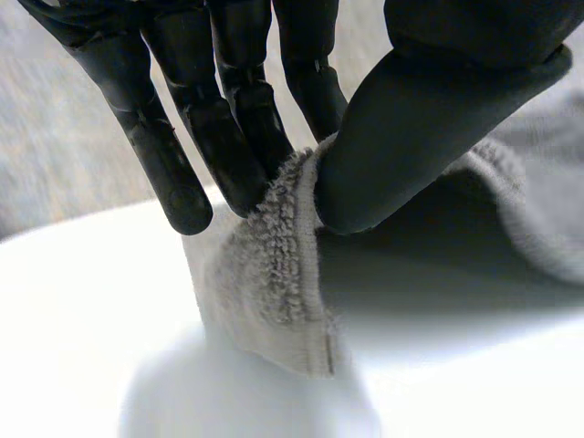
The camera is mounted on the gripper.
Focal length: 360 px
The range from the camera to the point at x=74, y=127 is 0.520 meters.
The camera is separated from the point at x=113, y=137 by 0.534 meters.
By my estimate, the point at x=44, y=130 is 0.513 meters from the camera.
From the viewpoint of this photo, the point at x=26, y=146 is 0.512 meters away.
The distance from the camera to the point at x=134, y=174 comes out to 0.551 meters.
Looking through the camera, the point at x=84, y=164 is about 0.534 meters away.
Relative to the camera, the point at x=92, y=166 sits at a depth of 0.536 meters.
